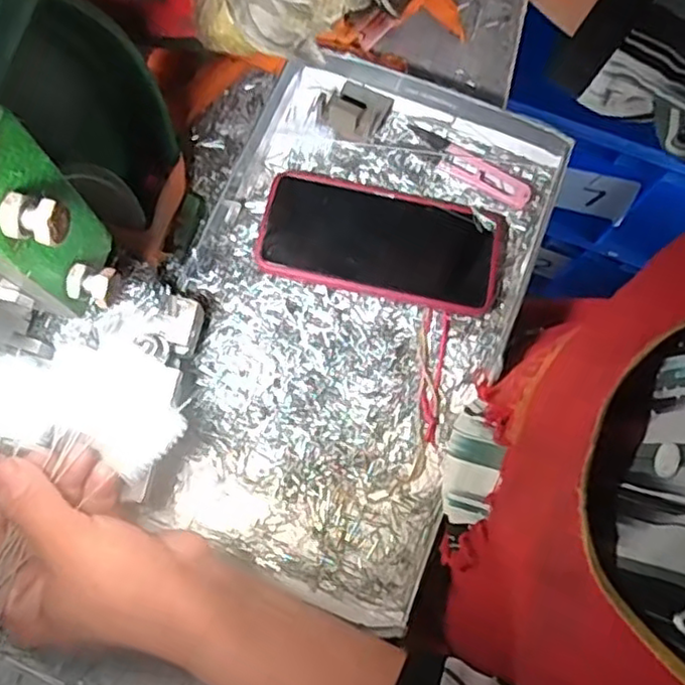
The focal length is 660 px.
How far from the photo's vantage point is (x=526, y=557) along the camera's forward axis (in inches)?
11.80

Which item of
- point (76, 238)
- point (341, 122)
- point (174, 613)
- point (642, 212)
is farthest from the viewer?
point (642, 212)

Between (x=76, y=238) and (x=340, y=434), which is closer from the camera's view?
(x=76, y=238)

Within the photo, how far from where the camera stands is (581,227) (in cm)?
92.4

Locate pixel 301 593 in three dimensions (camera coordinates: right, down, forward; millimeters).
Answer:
(-25, 154, 402)

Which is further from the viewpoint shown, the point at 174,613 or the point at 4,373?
the point at 4,373

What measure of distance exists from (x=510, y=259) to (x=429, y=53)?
0.18 metres

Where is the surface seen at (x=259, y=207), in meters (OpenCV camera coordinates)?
(-0.059, -0.096, 0.468)

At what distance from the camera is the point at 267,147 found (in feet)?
1.59

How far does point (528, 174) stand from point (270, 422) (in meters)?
0.26

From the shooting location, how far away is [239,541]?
0.41 metres

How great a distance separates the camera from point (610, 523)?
0.25m

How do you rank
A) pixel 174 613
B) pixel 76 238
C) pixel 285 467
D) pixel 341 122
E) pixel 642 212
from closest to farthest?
pixel 76 238 → pixel 174 613 → pixel 285 467 → pixel 341 122 → pixel 642 212

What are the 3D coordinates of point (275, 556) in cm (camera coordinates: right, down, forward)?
(-4.2, 13.3, 40.8)

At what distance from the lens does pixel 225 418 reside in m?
0.43

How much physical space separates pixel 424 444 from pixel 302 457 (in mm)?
80

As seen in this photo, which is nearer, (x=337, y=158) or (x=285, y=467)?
(x=285, y=467)

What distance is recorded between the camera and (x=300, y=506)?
41.7 centimetres

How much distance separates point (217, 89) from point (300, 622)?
0.38m

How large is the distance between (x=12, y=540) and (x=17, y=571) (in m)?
0.02

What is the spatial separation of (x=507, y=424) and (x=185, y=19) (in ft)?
0.94

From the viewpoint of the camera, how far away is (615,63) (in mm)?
331

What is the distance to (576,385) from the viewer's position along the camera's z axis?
1.042 feet
